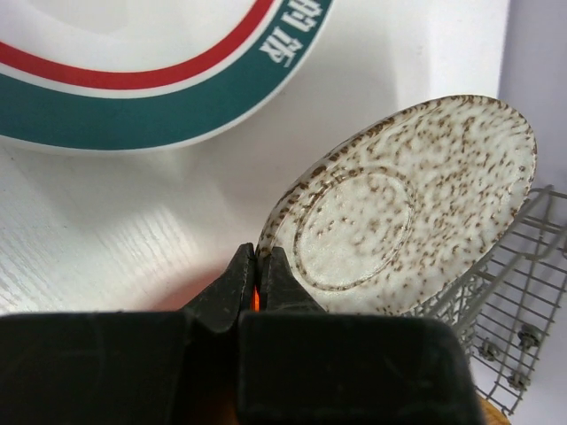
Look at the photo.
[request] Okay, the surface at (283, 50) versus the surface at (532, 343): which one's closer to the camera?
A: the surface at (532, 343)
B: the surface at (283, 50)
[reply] B
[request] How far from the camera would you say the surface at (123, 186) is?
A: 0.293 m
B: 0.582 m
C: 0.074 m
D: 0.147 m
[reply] D
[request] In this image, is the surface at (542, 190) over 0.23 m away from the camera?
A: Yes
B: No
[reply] A
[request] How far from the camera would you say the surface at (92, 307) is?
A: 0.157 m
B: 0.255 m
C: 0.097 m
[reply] A
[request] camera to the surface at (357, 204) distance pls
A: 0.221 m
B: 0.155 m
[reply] B
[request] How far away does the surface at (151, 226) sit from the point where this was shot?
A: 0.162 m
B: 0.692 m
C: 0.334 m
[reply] A
